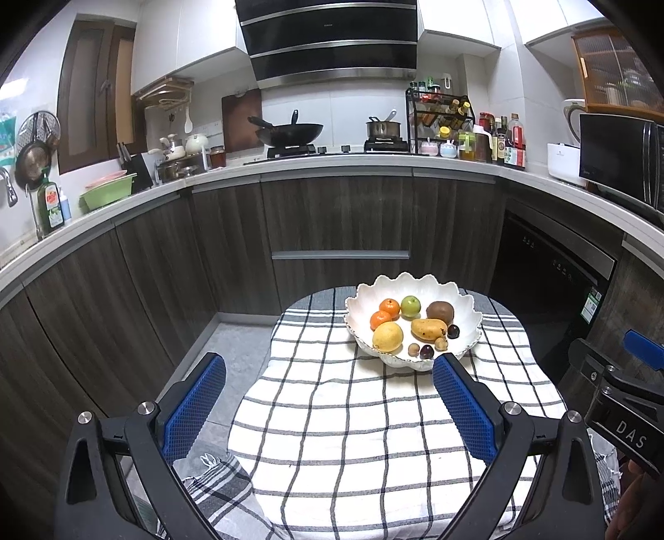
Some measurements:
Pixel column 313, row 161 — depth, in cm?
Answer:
86.4 cm.
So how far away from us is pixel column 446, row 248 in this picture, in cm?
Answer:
98.3 cm.
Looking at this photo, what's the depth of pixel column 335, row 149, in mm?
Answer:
1309 mm.
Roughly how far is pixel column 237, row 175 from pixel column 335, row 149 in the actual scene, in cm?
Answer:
64.7 cm.
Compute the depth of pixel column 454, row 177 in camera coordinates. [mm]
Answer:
836 mm.
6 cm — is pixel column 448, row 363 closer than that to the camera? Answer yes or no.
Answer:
No.
